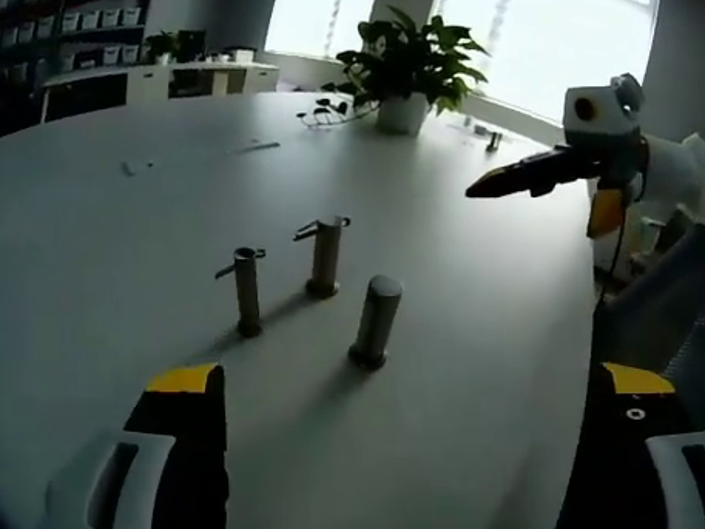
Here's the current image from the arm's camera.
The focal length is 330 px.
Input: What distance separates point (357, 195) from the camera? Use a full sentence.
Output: Point (357, 195) is at a depth of 17.5 inches.
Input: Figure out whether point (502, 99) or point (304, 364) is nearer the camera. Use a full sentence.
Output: Checking point (304, 364) against point (502, 99), the one with less depth is point (304, 364).
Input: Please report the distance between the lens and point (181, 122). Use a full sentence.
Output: From where the picture was taken, point (181, 122) is about 24.4 inches away.
